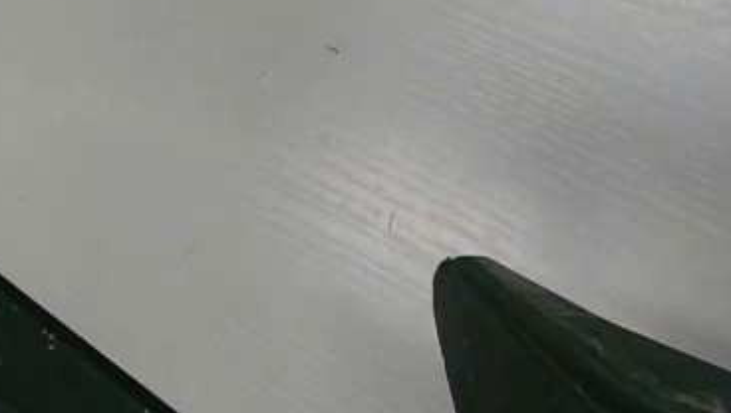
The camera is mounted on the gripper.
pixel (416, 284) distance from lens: 267 millimetres
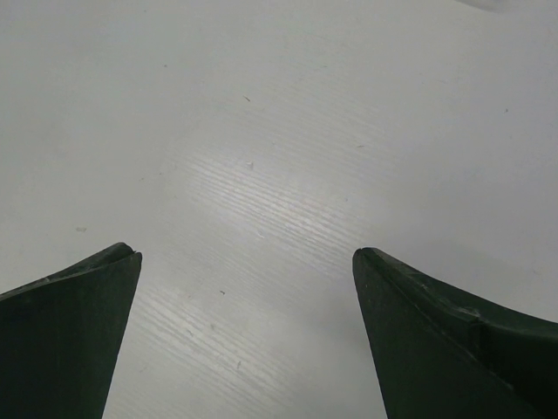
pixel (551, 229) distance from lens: 288 millimetres
